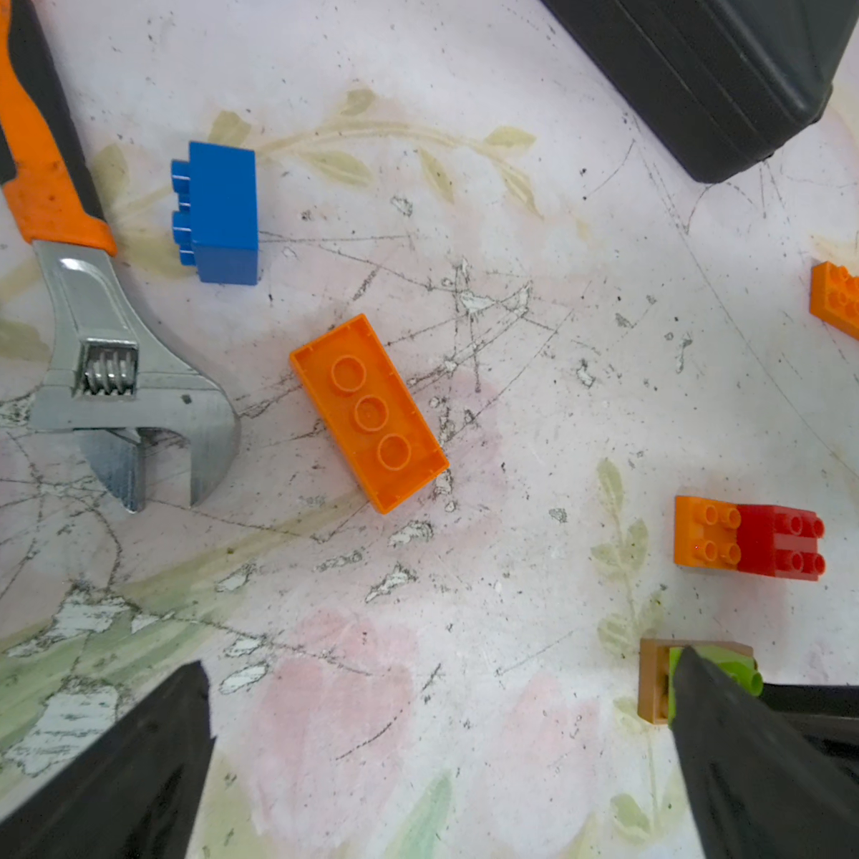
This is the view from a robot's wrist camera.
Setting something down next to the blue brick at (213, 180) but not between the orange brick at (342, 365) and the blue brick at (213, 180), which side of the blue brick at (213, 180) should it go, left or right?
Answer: left
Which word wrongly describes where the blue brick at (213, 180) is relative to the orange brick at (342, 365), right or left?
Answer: right
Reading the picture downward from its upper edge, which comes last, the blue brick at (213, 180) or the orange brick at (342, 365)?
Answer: the orange brick
